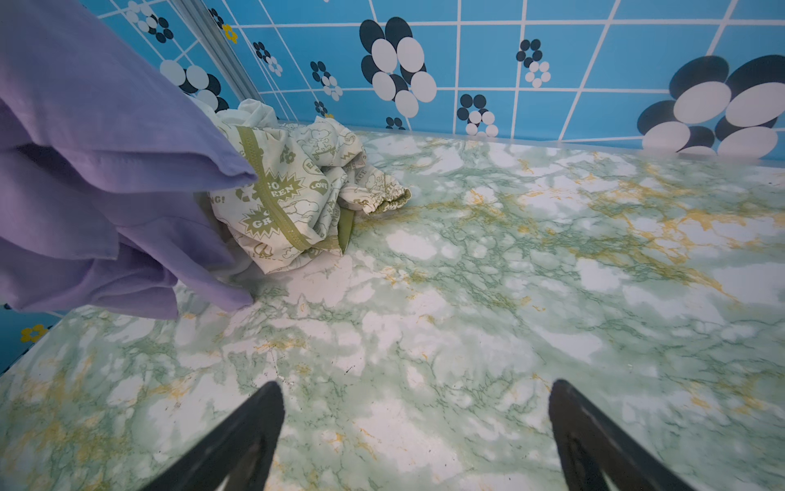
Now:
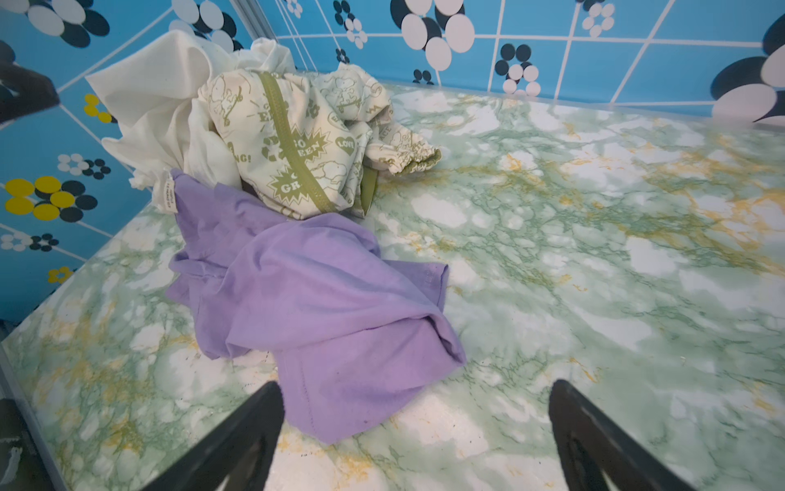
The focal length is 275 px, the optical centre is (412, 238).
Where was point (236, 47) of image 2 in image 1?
[220, 104]
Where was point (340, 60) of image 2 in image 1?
[318, 111]
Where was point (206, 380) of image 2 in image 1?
[186, 429]
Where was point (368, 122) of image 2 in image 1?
[343, 167]
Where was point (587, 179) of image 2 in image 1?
[540, 209]
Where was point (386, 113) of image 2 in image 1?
[360, 158]
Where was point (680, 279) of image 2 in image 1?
[623, 294]
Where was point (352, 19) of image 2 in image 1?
[328, 76]
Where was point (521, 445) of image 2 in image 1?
[492, 463]
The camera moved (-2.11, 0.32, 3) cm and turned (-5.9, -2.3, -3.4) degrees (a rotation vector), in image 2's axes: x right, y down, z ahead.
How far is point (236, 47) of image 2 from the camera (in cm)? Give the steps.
Match in image 1: (220, 104)
Lens distortion: small, but non-square pixels can throw off triangulation
Depth by eye ≈ 67.1 cm
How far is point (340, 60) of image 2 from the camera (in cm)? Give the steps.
Match in image 1: (318, 111)
Lens distortion: small, but non-square pixels can throw off triangulation
Depth by eye ≈ 65.1 cm
